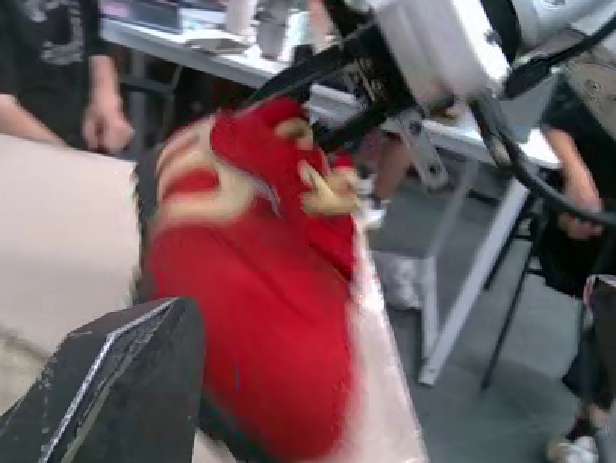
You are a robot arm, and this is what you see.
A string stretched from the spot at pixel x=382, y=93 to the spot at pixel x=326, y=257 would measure 8.4 cm.
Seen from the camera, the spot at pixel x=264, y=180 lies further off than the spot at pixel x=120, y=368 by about 13.9 cm.
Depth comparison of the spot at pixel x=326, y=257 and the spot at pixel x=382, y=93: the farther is the spot at pixel x=382, y=93.
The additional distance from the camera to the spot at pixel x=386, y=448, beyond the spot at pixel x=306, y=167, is 16.3 cm.
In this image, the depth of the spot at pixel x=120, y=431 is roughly 6.5 cm.
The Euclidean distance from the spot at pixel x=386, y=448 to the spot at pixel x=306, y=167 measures 23.5 cm.
